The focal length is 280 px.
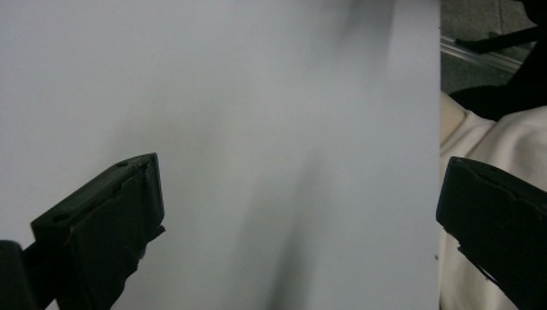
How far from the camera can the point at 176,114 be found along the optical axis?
17.9 centimetres

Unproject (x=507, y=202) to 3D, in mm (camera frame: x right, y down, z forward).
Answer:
(58, 12, 68)

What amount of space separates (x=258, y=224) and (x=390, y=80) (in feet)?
0.493

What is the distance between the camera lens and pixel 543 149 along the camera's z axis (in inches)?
8.43

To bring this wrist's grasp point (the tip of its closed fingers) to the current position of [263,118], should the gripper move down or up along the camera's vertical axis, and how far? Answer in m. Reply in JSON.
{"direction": "up", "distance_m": 0.031}

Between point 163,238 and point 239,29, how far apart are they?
0.160 meters

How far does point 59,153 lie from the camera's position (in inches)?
6.23

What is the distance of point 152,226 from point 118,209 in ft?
0.055

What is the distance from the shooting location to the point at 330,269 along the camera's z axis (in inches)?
6.14

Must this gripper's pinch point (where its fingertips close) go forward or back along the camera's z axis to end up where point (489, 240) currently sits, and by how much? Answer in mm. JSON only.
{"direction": "back", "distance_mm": 40}

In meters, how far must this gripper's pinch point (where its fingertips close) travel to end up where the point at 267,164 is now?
0.064

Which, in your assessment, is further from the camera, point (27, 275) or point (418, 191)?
point (418, 191)

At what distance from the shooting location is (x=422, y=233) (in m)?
0.172

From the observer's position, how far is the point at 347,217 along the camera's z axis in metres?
0.169

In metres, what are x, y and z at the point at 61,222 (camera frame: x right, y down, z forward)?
(-0.041, 0.013, 0.054)

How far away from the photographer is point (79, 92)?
0.175 metres

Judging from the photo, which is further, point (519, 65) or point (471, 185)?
point (519, 65)

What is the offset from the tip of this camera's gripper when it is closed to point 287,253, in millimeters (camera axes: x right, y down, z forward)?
(-2, 49, 43)

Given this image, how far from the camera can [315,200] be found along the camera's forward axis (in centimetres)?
17.0

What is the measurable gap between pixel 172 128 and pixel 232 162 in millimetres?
44

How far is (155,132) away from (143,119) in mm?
12

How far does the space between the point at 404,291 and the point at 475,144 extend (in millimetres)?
163

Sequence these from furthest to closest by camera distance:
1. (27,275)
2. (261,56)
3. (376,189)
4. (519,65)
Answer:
(519,65) > (261,56) > (376,189) > (27,275)

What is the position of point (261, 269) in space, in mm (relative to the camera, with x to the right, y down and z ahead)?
(-6, 62, 151)

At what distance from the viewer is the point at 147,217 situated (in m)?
0.079

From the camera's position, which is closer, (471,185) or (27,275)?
(27,275)

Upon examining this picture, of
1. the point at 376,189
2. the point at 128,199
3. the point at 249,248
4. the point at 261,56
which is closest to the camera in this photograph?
the point at 128,199
